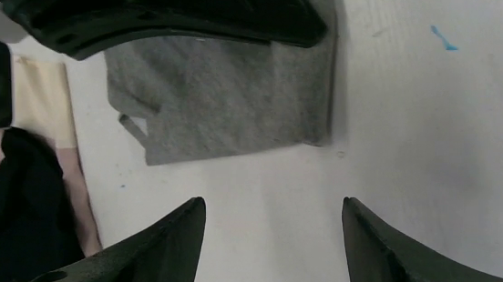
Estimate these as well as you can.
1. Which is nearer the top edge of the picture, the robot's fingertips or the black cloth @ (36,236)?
The robot's fingertips are closer to the top edge than the black cloth @ (36,236).
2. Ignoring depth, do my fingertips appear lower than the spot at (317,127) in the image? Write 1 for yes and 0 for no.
1.
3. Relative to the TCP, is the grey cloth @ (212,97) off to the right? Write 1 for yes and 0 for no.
0
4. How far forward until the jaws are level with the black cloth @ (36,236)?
That'd be 76 millimetres.
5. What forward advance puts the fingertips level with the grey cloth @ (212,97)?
91 millimetres.
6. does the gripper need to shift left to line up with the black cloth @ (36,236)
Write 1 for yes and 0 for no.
1
